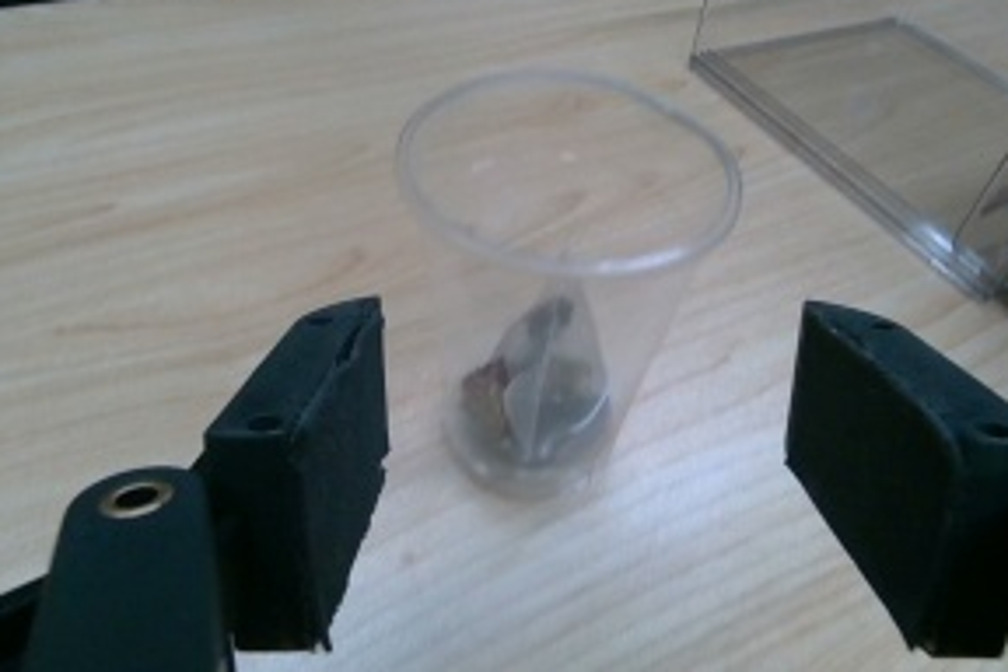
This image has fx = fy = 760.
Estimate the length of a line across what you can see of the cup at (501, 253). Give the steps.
Actual size ≈ 5.9 cm
Edges: (411, 204), (660, 341)
Apparent size = √((660 - 411)² + (341 - 204)²) = 284 px
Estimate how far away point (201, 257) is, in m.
0.259
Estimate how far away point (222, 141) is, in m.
0.306
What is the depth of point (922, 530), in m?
0.073
